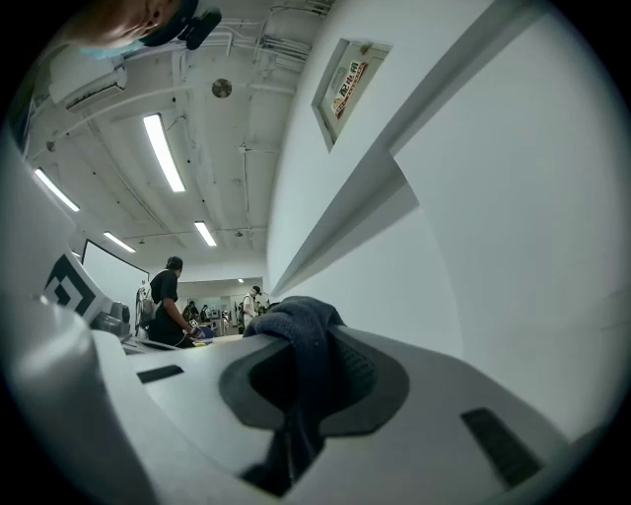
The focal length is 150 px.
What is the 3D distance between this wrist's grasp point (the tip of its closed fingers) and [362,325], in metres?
0.696

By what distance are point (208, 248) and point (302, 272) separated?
13.305ft

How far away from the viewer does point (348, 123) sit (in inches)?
16.73

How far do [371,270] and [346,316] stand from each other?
0.354 metres

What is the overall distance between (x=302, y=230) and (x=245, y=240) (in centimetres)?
367.8

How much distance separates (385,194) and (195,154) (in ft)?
8.539

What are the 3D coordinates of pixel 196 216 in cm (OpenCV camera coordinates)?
(-277.8, -80.5, 278.3)

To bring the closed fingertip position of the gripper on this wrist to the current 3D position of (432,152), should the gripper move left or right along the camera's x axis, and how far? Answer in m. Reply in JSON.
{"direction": "right", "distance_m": 0.257}

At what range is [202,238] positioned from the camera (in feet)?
11.646

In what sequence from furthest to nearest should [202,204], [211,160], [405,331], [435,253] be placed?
[202,204] → [211,160] → [405,331] → [435,253]

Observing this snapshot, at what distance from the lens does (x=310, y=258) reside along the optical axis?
130.3 cm

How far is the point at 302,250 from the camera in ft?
3.505

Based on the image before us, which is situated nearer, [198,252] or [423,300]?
[423,300]

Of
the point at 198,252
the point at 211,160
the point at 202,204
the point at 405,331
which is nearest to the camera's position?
the point at 405,331

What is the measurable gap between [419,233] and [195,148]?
8.891 feet

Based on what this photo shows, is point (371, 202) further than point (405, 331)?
Yes

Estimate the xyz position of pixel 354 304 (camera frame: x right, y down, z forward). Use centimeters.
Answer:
(18.6, 27.4, 74.3)

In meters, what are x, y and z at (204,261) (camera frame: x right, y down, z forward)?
(-3.479, 0.304, 3.880)

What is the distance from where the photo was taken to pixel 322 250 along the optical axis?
1.061 m

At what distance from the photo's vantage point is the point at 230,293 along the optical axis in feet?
15.712

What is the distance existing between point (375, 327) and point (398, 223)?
457mm

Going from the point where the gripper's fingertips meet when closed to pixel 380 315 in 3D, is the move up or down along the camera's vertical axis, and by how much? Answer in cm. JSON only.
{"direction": "down", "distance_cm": 21.4}

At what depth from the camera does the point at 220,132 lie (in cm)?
143.1

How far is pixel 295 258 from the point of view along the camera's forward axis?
1.249 m

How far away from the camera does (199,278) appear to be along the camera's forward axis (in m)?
3.759

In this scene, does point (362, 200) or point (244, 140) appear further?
point (244, 140)

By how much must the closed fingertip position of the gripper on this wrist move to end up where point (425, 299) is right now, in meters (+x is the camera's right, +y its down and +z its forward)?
(0.336, 0.094, 0.285)
